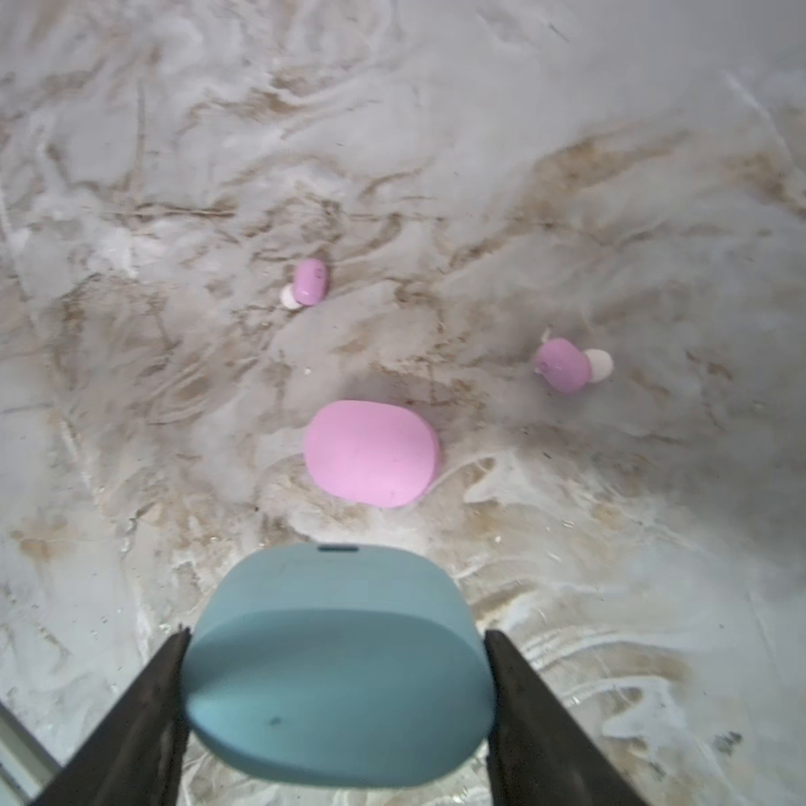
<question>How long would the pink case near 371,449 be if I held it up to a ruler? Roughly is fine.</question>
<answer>about 6 centimetres</answer>
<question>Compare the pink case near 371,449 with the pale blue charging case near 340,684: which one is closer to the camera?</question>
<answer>the pale blue charging case</answer>
